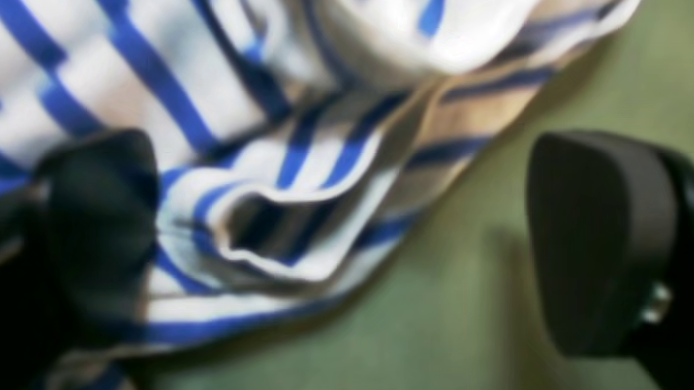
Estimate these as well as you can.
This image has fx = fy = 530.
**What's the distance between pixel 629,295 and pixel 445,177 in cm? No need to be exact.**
7

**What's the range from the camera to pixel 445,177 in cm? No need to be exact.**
14

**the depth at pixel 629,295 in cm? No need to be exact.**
7

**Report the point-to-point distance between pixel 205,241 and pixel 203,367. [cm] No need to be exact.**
5

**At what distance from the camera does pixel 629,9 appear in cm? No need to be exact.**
14

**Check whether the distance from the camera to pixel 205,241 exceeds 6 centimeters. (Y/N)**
Y

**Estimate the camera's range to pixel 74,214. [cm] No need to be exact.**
8

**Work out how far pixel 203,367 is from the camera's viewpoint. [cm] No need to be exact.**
14

